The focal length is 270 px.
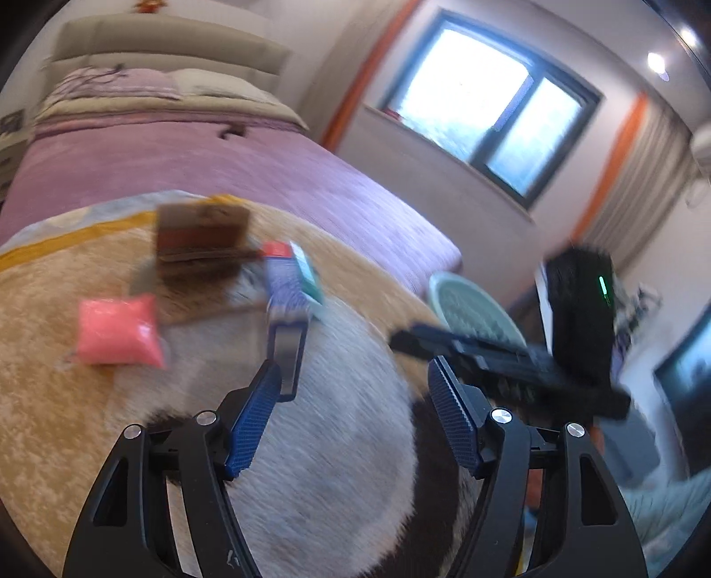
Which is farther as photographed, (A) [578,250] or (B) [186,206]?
(B) [186,206]

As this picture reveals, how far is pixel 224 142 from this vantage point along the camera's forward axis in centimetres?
93.2

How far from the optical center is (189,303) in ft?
0.552

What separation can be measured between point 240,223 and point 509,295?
1998mm

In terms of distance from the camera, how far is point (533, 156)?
4.851 ft

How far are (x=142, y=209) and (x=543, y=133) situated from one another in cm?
223.1

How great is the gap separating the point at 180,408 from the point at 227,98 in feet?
5.389

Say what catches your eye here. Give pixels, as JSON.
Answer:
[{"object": "pink packet", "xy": [118, 331]}]

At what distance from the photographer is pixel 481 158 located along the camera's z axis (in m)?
1.701

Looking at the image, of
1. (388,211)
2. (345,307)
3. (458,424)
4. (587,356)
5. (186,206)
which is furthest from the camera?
(388,211)

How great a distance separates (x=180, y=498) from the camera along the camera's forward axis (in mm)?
89

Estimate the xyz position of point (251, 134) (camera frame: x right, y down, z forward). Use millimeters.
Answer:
(-550, -834, 1172)

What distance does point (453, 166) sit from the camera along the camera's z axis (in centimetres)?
174.8

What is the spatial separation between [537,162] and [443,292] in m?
1.763

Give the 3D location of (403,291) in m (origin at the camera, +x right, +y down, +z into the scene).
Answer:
(0.055, -0.003, 0.323)

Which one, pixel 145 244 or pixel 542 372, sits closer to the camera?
pixel 542 372

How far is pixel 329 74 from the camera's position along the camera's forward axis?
186.6cm

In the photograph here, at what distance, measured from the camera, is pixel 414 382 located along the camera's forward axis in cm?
23.2
